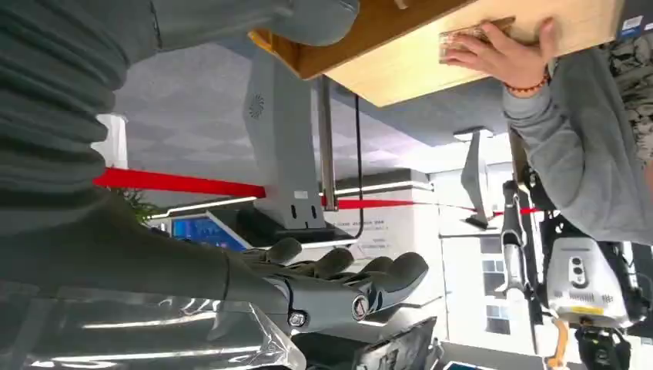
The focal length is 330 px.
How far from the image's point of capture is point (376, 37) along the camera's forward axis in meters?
0.21

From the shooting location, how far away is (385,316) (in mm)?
5237

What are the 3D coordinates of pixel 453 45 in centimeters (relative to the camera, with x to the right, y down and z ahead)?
(17.7, -19.7, 46.1)

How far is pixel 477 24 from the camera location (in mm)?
430

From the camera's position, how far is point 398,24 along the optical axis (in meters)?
0.20

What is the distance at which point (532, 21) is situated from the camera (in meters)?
0.42

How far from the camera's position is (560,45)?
1.576 ft

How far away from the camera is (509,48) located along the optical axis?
44.6cm

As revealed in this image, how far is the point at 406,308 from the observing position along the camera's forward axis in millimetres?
5045

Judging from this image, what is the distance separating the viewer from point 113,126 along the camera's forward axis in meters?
2.54

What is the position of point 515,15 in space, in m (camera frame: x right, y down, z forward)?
(0.236, -0.214, 0.413)

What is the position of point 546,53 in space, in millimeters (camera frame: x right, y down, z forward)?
(301, -183, 452)
